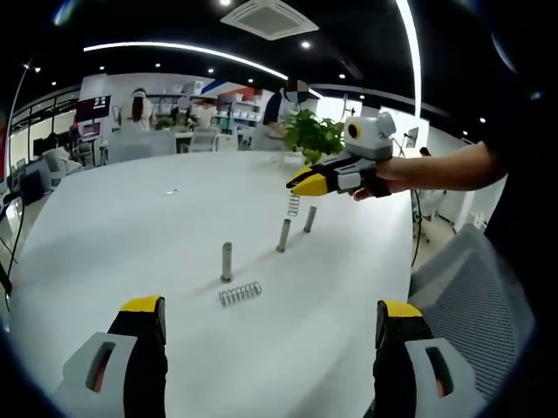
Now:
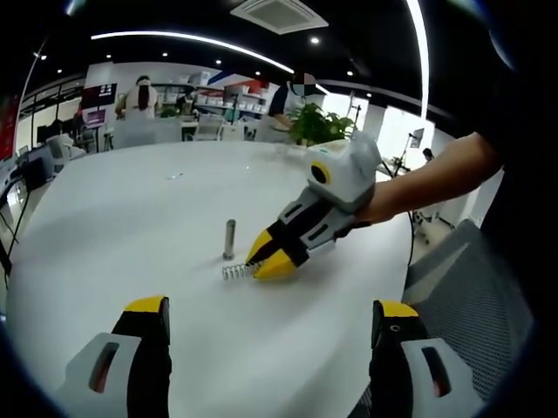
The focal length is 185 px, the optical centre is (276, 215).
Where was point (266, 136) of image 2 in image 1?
[261, 144]
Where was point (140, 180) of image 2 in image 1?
[137, 196]
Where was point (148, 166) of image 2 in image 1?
[144, 181]
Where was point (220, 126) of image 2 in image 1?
[215, 136]
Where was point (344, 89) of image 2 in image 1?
[337, 92]
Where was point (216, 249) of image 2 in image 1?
[214, 270]
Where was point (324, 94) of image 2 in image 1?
[318, 98]
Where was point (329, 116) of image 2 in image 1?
[323, 121]
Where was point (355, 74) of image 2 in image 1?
[347, 77]
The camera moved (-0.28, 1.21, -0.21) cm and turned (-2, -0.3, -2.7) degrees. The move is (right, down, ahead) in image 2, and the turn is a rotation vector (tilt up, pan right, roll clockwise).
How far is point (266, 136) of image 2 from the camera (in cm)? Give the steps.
In image 1: (261, 144)
Lens distortion: too large to triangulate
Estimated depth ≈ 152.4 cm
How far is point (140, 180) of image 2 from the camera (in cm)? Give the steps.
In image 1: (137, 196)
Lens distortion: too large to triangulate
Estimated depth ≈ 39.5 cm
